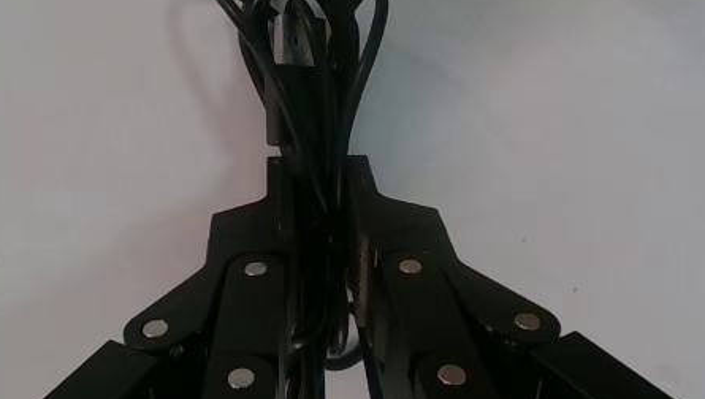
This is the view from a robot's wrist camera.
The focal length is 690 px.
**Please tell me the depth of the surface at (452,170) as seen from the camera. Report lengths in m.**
0.202m

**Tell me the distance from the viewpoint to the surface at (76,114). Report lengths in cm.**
16.2cm

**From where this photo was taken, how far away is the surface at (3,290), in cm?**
15.7cm

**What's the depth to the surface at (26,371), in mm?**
160mm

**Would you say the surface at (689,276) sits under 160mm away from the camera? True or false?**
false

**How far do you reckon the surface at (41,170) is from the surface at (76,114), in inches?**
0.6in

